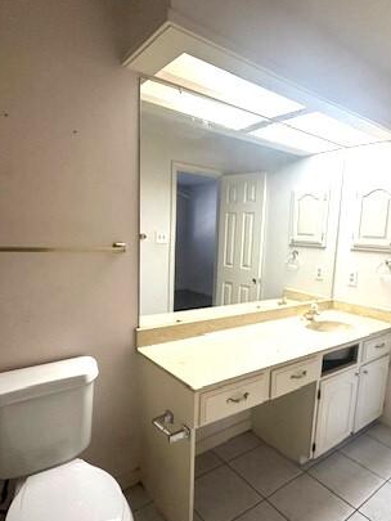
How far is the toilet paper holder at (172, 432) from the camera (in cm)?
135.4
